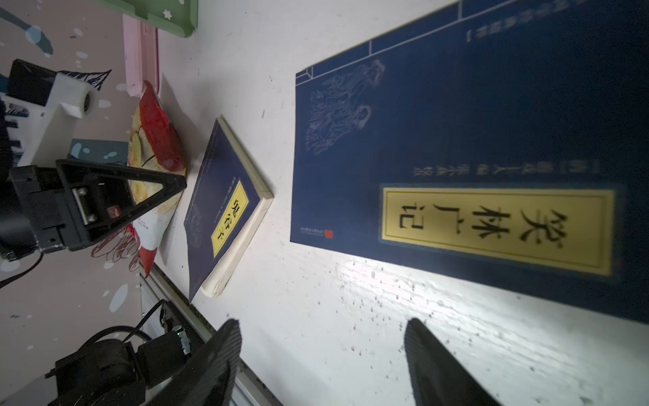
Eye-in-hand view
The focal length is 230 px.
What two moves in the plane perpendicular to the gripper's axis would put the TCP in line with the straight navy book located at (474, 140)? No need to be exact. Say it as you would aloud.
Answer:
right seven centimetres and up six centimetres
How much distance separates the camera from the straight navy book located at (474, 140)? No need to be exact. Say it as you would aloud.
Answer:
eleven centimetres
